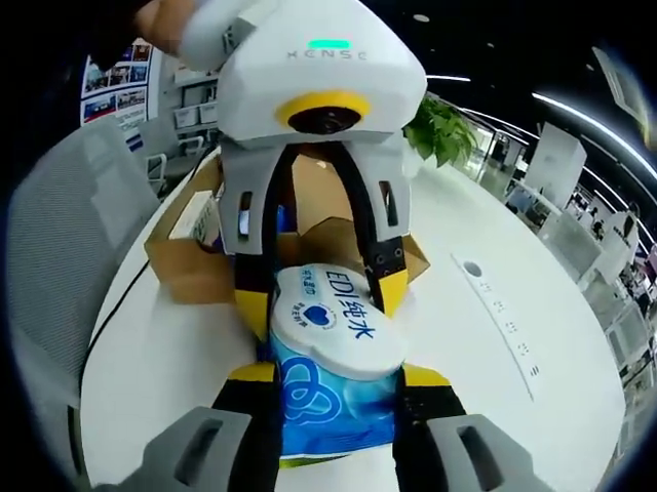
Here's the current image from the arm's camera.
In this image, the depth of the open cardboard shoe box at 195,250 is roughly 15.9 cm.
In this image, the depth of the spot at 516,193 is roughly 267.3 cm.
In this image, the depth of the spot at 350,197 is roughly 11.8 cm.
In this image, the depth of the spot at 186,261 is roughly 16.3 cm.
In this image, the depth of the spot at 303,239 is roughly 17.8 cm.
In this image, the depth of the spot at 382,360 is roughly 9.2 cm.
